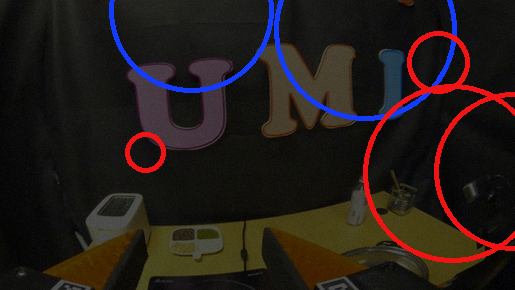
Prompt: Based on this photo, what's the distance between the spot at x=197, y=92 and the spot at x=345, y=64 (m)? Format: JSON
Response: {"value_m": 0.476}

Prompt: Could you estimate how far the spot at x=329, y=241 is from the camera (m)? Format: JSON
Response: {"value_m": 0.631}

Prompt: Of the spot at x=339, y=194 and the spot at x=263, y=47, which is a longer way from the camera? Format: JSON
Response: {"value": "spot at x=339, y=194"}

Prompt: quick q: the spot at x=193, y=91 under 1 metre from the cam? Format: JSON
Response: {"value": true}

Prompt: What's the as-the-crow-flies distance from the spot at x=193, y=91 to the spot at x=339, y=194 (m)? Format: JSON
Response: {"value_m": 0.654}

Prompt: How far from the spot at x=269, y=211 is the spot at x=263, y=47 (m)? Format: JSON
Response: {"value_m": 0.588}

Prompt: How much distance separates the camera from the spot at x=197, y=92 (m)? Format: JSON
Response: {"value_m": 0.624}

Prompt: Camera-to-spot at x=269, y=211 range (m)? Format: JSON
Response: {"value_m": 0.786}

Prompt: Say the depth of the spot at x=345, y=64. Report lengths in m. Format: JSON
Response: {"value_m": 0.687}

